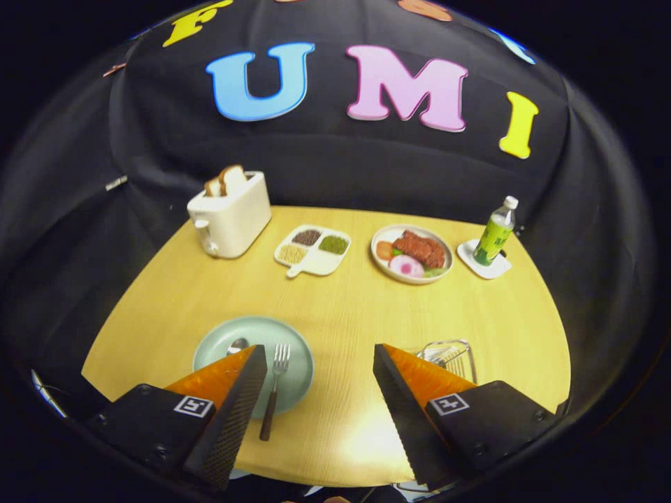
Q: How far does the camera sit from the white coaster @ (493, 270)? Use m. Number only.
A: 0.484
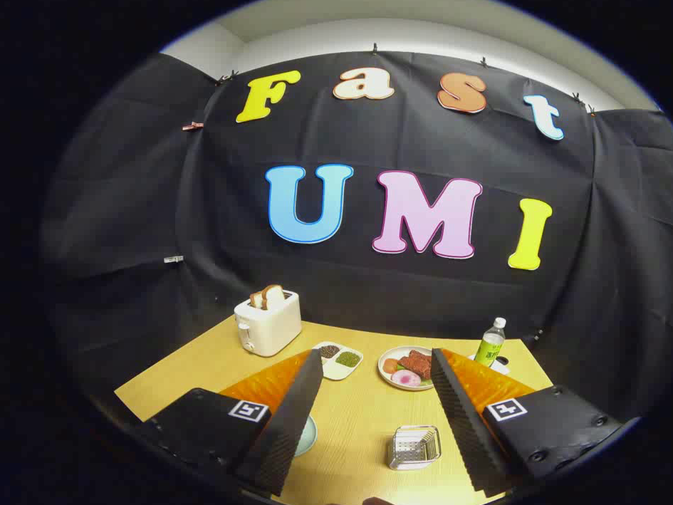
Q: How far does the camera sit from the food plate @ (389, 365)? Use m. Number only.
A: 0.574
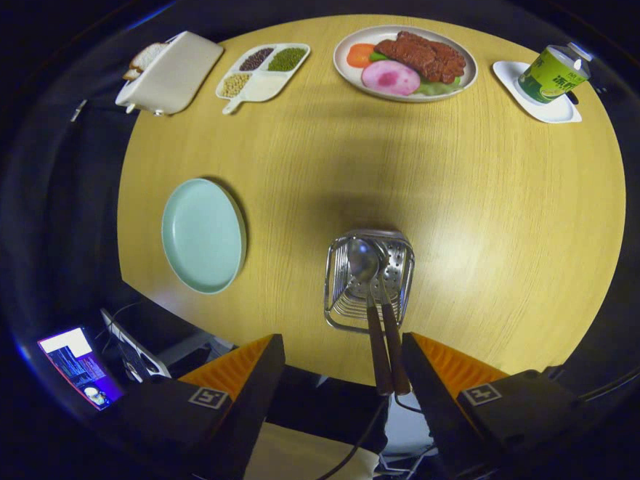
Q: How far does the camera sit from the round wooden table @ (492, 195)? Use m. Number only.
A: 0.227
